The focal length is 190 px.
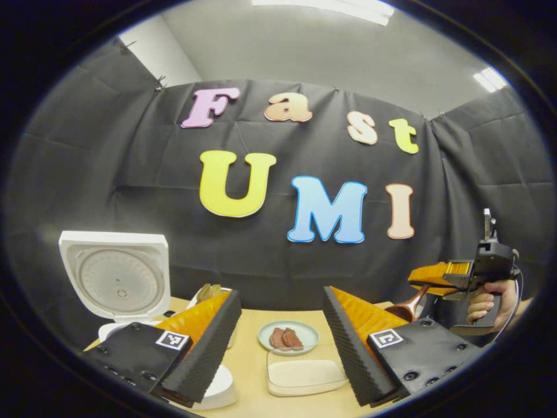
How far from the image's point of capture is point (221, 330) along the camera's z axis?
0.293ft

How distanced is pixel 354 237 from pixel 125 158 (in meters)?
1.330

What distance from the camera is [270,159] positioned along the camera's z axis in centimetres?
81.9

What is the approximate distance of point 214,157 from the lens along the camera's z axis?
0.806 metres

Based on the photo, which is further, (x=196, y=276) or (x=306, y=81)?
(x=306, y=81)

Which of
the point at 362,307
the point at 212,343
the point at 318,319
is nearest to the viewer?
the point at 212,343

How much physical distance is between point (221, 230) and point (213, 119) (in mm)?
660

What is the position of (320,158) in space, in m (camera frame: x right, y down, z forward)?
(0.197, -0.271, 0.824)

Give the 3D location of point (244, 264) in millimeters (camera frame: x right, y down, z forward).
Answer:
(-155, 286, 799)

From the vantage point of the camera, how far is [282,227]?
81.6 centimetres

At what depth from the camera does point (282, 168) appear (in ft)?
2.708

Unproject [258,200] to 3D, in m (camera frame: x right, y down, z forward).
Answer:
(-0.088, -0.045, 0.808)

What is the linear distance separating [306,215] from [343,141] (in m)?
0.461

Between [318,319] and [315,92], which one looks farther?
[315,92]

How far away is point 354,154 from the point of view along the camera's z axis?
2.705 feet

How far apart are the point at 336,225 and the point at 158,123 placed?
117.4 centimetres

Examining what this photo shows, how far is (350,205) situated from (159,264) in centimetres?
78.6

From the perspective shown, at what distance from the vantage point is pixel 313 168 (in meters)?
0.822

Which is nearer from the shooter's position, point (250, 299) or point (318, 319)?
point (318, 319)

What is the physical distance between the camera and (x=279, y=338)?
0.503m

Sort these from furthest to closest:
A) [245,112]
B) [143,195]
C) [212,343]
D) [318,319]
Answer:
[245,112], [143,195], [318,319], [212,343]

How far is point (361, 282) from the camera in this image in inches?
30.94

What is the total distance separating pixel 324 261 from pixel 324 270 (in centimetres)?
5.3
